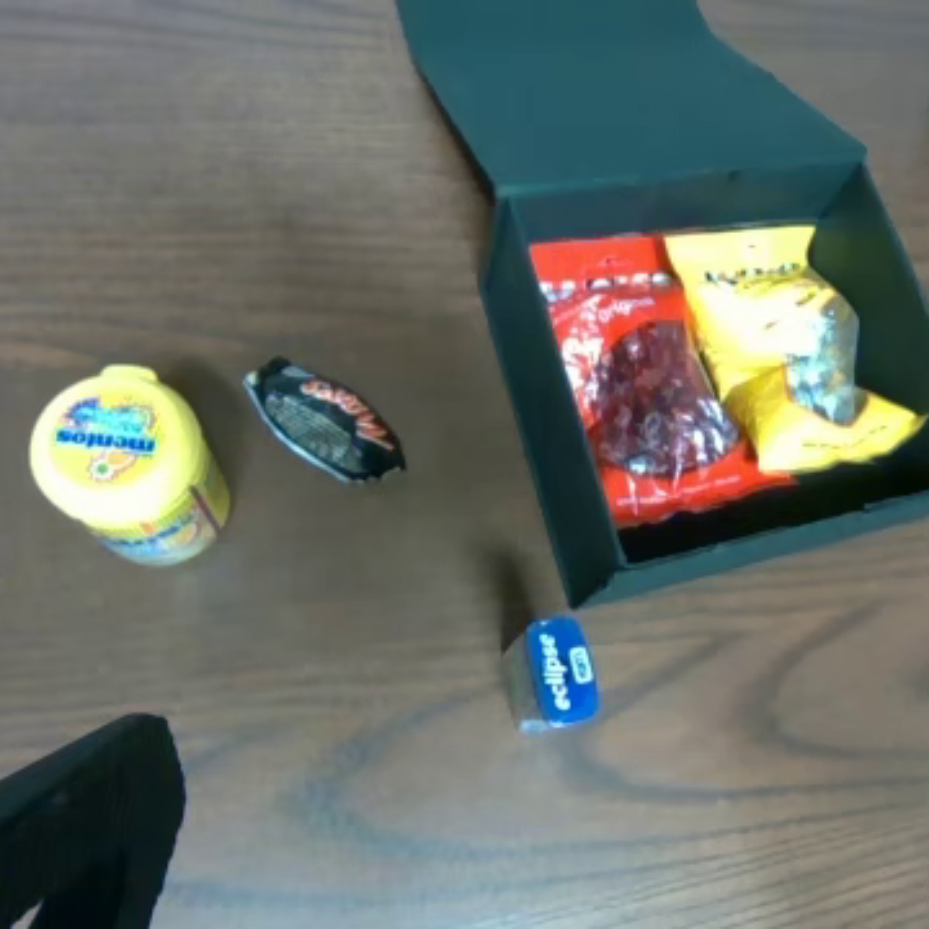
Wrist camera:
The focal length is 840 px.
After a left-right flip of the image, is the black snack packet located at (321,416) to the right or left of the lid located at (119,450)? left
Someone told to hand over the right one of the lid and the black snack packet located at (321,416), as seen in this photo, gives the lid. Was that wrong? yes
